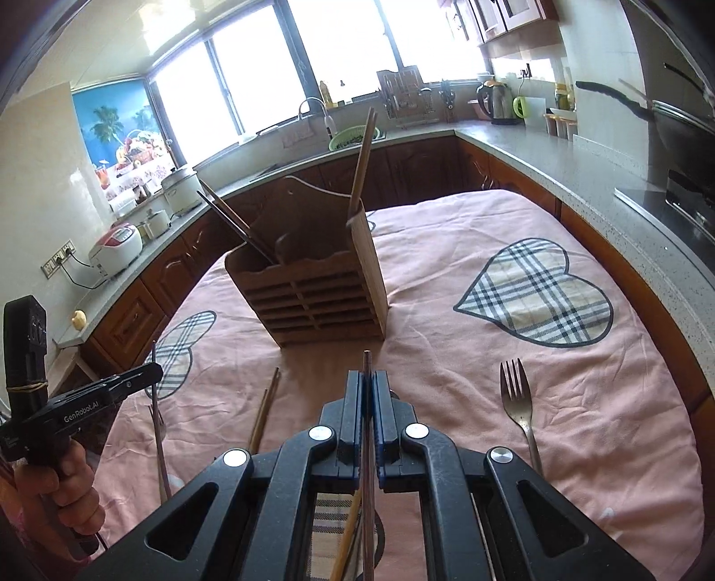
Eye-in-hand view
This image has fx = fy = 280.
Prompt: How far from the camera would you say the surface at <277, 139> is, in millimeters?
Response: approx. 1640 millimeters

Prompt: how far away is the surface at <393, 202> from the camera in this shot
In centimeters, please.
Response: approx. 131.4 centimeters

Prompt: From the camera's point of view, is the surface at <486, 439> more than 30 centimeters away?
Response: no

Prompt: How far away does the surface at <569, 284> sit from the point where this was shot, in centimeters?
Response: approx. 24.7 centimeters

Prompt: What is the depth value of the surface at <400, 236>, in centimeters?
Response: approx. 44.5 centimeters

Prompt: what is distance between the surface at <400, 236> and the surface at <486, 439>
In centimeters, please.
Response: approx. 34.1 centimeters

